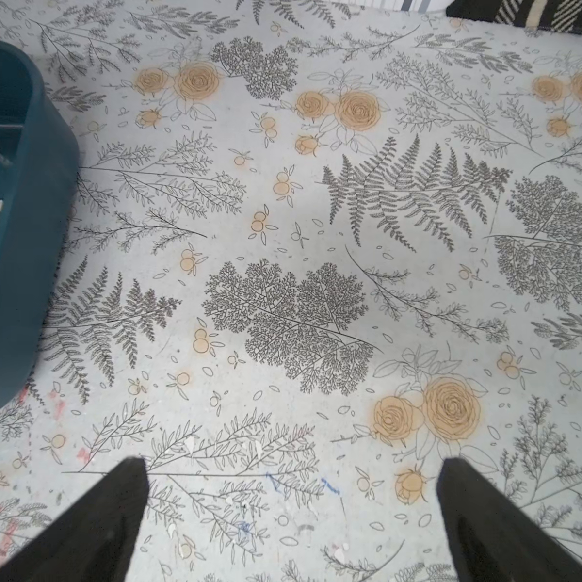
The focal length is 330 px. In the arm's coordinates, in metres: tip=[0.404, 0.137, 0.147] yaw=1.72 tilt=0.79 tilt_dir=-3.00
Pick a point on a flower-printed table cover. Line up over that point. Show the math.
Flower-printed table cover: at (412, 247)
Spot straight below the gripper: (293, 440)
Error right in the image ≈ 0.090 m
Error up in the image ≈ 0.131 m
Image right, in the arm's axes = (cos(yaw), sin(yaw)) = (cos(1.72), sin(1.72)) = (-0.149, 0.989)
Image up, in the arm's axes = (-sin(yaw), cos(yaw)) = (-0.989, -0.149)
Move = error right × image right + error up × image up = 0.090 × (-0.149, 0.989) + 0.131 × (-0.989, -0.149) = (-0.143, 0.069) m
New position = tip + move = (0.404, 0.137) + (-0.143, 0.069) = (0.261, 0.206) m
Length of the move = √((-0.143)² + 0.069²) = 0.159 m
Lined up already (within 0.02 m)? 0.159 ≥ 0.02, so no
